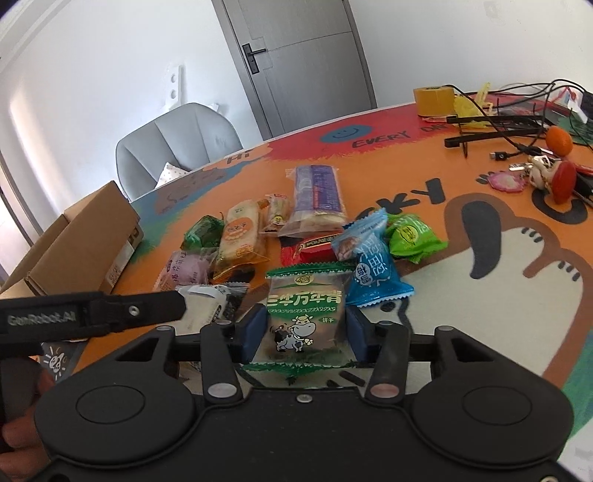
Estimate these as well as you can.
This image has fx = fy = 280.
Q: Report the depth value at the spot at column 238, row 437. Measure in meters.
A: about 0.043m
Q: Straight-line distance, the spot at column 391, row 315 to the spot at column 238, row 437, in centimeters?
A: about 13.8cm
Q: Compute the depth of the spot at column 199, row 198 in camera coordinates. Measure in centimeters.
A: about 42.4cm
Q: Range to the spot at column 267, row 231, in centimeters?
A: about 24.9cm
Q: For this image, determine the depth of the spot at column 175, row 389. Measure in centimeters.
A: about 5.3cm
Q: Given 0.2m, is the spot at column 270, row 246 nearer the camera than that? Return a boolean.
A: false
